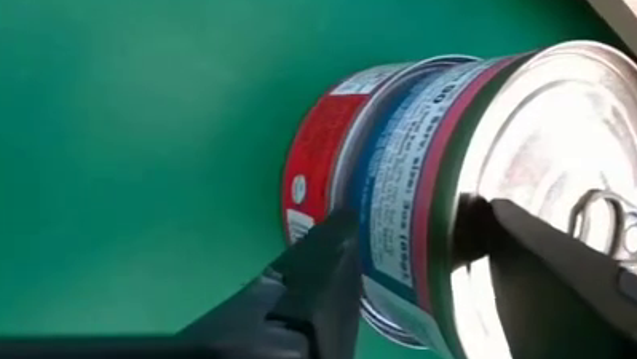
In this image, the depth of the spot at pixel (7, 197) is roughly 0.130 m.
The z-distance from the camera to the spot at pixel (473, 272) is 0.105 m.
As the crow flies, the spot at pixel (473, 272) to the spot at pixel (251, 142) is 0.078 m.
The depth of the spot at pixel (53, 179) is 0.134 m.
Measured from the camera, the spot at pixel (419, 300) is 0.108 m away.
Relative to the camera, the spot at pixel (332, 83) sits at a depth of 0.166 m.
